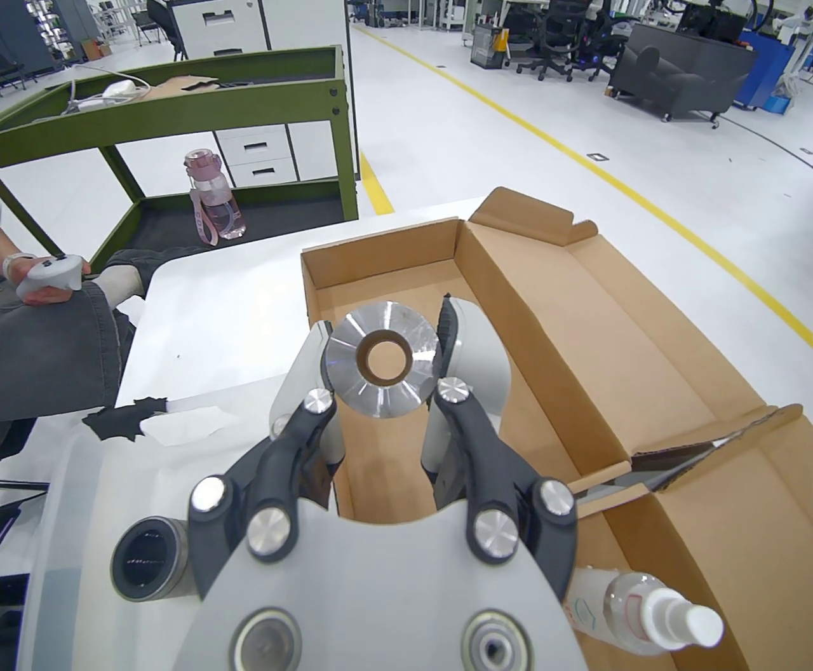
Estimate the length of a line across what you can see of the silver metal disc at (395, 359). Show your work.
Physical span ≈ 4.0 cm
Endpoints: (326, 359), (439, 359)
Span in pixels = 439 − 326 = 113 px
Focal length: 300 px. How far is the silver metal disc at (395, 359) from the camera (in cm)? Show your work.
Depth = focal length × physical span / span in pixels = 300 × 4.0 / 113 = 10.6 cm
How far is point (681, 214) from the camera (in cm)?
150.6
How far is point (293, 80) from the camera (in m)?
0.647
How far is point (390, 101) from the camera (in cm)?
264.6
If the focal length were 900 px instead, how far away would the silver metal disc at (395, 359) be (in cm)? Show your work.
Depth = focal length × physical span / span in pixels = 900 × 4.0 / 113 = 31.9 cm
